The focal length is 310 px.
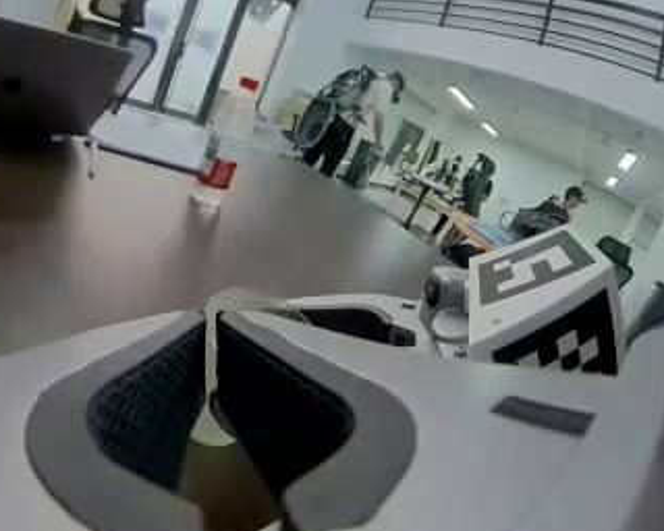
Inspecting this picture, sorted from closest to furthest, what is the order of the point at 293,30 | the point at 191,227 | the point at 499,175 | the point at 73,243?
the point at 73,243
the point at 191,227
the point at 293,30
the point at 499,175

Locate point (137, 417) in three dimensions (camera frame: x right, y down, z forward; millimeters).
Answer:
(-44, 42, 71)

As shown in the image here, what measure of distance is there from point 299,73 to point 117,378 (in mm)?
5275

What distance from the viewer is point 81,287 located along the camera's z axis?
23.9 cm

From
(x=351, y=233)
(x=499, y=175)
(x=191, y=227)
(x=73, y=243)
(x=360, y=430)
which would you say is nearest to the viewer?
(x=360, y=430)

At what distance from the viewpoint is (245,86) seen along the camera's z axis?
41.6cm

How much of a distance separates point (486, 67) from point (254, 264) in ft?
15.301

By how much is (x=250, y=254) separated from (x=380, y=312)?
280 mm

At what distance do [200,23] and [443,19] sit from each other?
3.542m

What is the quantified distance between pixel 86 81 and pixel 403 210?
4806 mm

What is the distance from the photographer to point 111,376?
0.061 meters

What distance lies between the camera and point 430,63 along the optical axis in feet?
14.151

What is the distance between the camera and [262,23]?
366.5 cm

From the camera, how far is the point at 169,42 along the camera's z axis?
9.778ft

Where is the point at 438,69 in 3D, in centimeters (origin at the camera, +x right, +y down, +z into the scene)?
(184.4, -280.3, 440.6)

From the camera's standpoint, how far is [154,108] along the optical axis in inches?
135.07

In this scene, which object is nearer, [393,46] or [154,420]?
[154,420]

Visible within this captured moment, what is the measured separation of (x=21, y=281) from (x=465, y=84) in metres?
5.589

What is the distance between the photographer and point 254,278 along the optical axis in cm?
41.4

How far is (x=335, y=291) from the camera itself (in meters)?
0.501

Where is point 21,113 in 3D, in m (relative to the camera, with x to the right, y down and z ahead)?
(-0.450, -0.201, 0.273)

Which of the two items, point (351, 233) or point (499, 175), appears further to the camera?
point (499, 175)

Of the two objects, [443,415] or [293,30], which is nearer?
[443,415]
